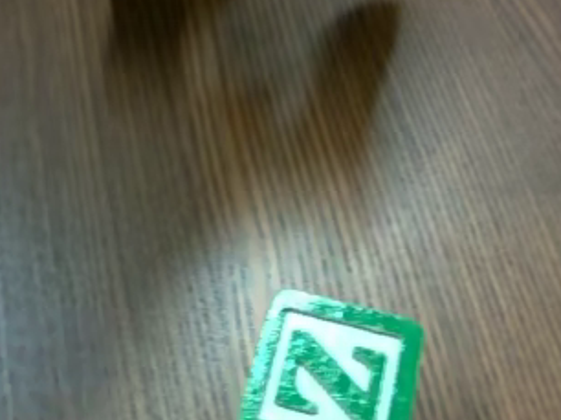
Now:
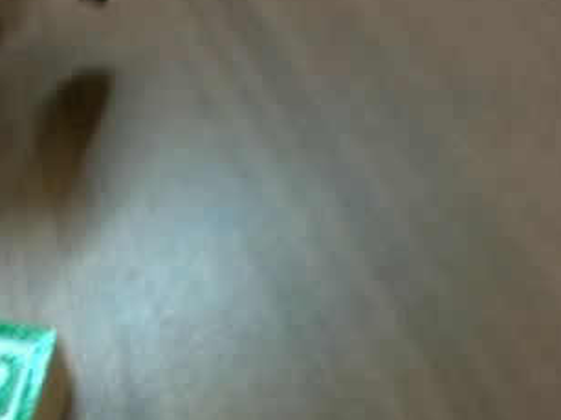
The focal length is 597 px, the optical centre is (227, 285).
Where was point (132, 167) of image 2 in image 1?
[437, 115]
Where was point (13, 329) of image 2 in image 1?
[367, 317]
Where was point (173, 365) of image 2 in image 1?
[514, 367]
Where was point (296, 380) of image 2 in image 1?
out of view
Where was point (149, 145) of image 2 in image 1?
[454, 89]
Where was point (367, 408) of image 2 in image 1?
out of view
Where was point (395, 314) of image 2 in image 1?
out of view
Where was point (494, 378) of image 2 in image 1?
out of view
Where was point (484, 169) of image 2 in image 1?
out of view
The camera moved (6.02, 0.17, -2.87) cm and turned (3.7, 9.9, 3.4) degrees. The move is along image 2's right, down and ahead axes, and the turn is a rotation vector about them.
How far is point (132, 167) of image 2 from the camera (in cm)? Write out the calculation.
In image 1: (437, 115)
Lens distortion: small
Corrected for the turn = (437, 115) rotated by (-3.7, -9.9, -3.4) degrees = (316, 154)
Shift in x = 316 - 132 = 184 px
Pixels from centre = 316 - 227 = 89 px
Depth = (focal length * move right - pixels from centre * move ahead) / shift = (597 * 6.02 - 89 * (-2.87)) / 184 = (3593.94 - (-255.43)) / 184 = 3849.37 / 184 = 20.9 cm
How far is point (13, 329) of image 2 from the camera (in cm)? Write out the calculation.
In image 1: (367, 317)
Lens distortion: small
Corrected for the turn = (367, 317) rotated by (-3.7, -9.9, -3.4) degrees = (265, 349)
Shift in x = 265 - 13 = 252 px
Pixels from centre = 265 - 227 = 38 px
Depth = (focal length * move right - pixels from centre * move ahead) / shift = (597 * 6.02 - 38 * (-2.87)) / 252 = (3593.94 - (-109.06)) / 252 = 3703 / 252 = 14.7 cm
